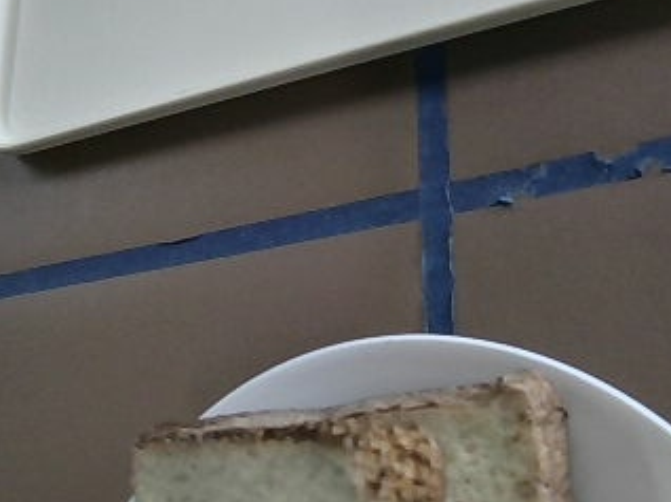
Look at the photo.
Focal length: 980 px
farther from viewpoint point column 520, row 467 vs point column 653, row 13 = point column 653, row 13
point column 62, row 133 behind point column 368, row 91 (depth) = 5 centimeters
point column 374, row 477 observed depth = 15 centimeters
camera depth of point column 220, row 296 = 32 centimeters
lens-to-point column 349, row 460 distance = 16 centimeters
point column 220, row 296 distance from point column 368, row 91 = 8 centimeters
